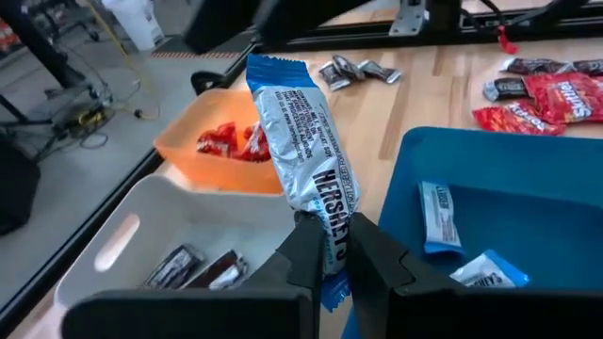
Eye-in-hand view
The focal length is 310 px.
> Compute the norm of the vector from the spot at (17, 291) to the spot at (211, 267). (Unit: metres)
0.228
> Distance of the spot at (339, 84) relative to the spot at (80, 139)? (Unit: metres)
2.704
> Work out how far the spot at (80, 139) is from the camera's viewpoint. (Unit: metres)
2.443
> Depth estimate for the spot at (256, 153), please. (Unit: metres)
0.377
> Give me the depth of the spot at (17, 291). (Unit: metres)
0.329
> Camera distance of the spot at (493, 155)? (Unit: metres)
0.276
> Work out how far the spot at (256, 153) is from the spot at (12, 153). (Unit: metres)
2.561
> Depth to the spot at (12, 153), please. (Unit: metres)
2.059
